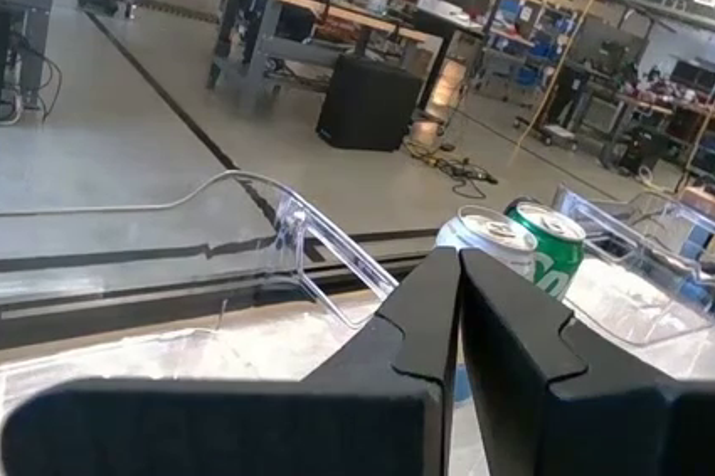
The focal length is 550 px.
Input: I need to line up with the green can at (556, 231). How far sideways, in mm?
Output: right 91 mm
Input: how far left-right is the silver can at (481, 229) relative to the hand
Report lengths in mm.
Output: right 31 mm
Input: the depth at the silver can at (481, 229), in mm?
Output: about 341 mm
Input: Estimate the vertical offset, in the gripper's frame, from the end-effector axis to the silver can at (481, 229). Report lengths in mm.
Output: down 91 mm
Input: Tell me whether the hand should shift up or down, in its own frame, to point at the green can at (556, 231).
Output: down
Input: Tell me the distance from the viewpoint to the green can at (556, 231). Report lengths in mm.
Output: about 396 mm
